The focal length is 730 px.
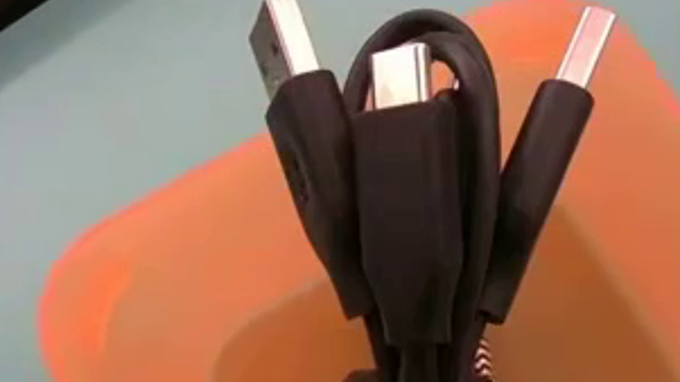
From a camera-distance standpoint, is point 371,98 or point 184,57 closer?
point 371,98

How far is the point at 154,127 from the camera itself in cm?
23.4

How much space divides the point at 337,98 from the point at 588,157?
12.9 cm

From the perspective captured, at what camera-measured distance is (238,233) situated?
0.21 m

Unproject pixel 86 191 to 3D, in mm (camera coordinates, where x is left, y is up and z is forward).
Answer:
(78, 0, 228)

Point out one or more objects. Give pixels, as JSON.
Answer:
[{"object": "black cable", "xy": [405, 159]}]

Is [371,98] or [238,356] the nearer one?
[371,98]

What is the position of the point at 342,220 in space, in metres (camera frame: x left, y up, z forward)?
(0.000, -0.004, 0.096)

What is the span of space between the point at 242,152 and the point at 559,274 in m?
0.10

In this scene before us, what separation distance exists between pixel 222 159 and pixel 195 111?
20mm

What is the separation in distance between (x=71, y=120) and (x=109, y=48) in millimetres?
28

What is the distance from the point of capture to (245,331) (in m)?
0.20

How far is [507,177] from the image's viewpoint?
0.10m

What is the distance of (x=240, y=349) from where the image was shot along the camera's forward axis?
0.659 ft

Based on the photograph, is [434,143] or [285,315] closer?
[434,143]

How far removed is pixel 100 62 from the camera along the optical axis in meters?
0.25

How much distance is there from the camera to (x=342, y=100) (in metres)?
0.10

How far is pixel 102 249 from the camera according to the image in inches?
8.66
